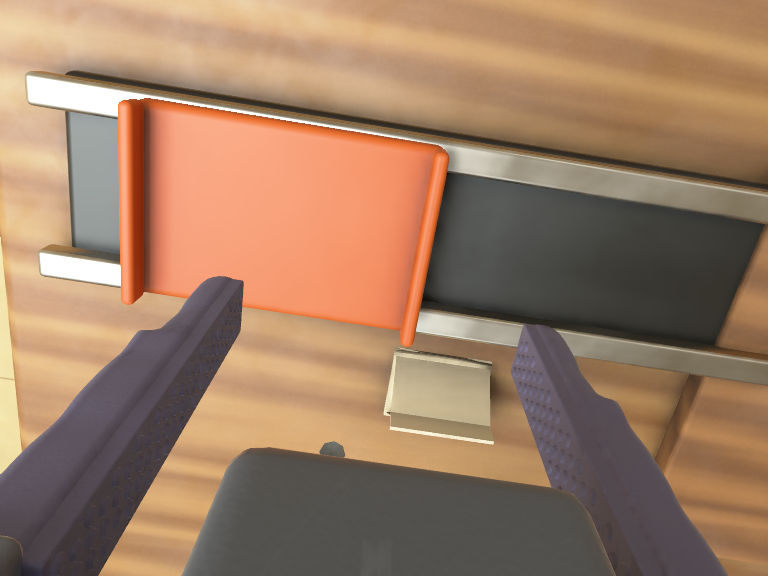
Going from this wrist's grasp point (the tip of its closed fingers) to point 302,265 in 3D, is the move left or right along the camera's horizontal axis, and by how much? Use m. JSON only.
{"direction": "left", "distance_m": 0.041}

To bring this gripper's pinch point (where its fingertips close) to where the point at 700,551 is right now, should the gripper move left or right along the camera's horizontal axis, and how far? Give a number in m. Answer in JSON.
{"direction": "right", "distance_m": 0.051}

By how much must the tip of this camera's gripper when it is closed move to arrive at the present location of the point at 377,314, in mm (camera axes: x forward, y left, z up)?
(136, 3, -3)

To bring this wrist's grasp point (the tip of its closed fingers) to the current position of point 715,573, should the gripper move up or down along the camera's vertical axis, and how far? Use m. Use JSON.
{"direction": "down", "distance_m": 0.032}

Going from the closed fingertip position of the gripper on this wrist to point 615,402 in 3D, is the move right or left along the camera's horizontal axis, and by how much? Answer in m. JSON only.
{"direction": "right", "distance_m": 0.054}

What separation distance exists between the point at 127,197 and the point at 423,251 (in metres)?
0.141

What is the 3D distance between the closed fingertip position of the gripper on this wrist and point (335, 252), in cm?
12.9

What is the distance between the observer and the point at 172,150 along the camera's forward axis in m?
0.275

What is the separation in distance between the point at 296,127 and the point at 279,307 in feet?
0.307

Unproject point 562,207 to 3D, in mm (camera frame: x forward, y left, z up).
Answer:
(303, -94, 43)

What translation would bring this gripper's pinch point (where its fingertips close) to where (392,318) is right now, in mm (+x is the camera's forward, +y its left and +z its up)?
(137, -5, -5)

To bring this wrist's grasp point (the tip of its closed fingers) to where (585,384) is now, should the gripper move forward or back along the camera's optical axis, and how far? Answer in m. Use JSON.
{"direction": "back", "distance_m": 0.032}

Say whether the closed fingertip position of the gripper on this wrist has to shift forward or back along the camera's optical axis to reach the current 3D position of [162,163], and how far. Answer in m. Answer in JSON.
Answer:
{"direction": "forward", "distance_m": 0.109}

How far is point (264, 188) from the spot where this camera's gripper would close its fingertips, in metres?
0.140

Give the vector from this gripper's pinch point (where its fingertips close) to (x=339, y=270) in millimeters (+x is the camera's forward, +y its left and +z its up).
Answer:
(127, 22, 21)

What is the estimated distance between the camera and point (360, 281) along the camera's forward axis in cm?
29.7

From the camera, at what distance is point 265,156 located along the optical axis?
10.82 inches

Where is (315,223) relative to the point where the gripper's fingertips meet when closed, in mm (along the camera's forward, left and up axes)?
(118, 33, 44)

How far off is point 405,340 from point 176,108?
0.514 feet

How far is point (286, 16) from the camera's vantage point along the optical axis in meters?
0.283
